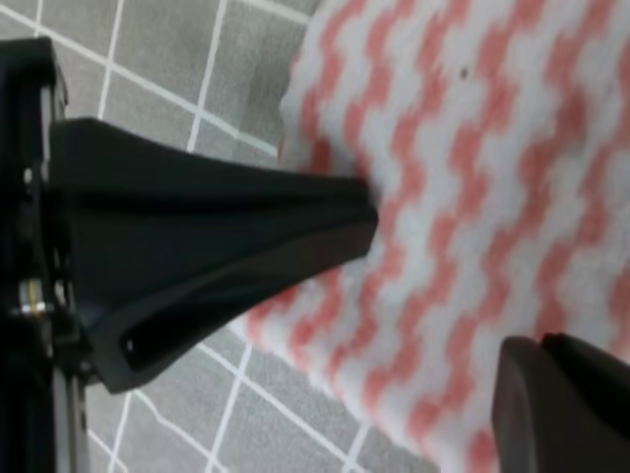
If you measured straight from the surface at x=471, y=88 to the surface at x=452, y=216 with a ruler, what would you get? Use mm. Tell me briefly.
My estimate is 31 mm.

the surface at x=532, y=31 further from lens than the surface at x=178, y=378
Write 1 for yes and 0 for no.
0

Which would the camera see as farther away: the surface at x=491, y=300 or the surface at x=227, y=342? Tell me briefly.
Farther: the surface at x=227, y=342

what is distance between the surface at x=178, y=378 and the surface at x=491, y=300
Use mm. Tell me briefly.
approx 131 mm

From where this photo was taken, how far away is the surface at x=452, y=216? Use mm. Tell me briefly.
149 mm or so.

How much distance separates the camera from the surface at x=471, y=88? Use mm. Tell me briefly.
It's 143 mm away.

